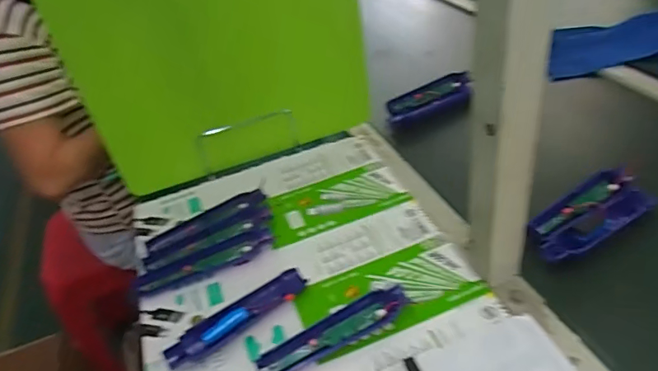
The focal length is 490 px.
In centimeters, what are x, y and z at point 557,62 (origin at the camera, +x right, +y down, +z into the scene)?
(42.6, -23.0, 90.3)

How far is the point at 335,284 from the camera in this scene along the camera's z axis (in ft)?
1.850

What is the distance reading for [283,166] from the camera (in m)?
0.763

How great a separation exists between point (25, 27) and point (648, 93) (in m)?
0.985

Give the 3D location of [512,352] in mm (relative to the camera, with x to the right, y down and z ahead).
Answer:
(177, 161, 465)

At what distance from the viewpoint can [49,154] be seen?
2.615ft

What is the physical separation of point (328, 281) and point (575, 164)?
0.547 m

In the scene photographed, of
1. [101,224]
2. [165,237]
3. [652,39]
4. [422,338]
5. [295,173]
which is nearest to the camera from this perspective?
[422,338]

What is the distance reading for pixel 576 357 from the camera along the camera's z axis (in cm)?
46.2

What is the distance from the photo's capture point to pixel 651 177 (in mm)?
764

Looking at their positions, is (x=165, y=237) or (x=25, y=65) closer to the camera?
(x=165, y=237)

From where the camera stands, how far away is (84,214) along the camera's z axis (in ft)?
3.133

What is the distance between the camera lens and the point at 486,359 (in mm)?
466

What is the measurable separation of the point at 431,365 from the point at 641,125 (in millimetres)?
583

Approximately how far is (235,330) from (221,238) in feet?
0.474

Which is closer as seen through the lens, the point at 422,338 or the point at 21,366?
the point at 422,338

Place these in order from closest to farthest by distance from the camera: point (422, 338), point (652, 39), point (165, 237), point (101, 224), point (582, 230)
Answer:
point (422, 338)
point (582, 230)
point (165, 237)
point (652, 39)
point (101, 224)

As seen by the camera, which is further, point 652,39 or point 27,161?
point 652,39

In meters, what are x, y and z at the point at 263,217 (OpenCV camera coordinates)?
(-0.089, 0.043, 0.665)

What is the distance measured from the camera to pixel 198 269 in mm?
603

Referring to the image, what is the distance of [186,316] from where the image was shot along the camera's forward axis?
0.562 meters

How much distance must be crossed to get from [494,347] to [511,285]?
85 mm

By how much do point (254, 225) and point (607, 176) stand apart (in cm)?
46.7
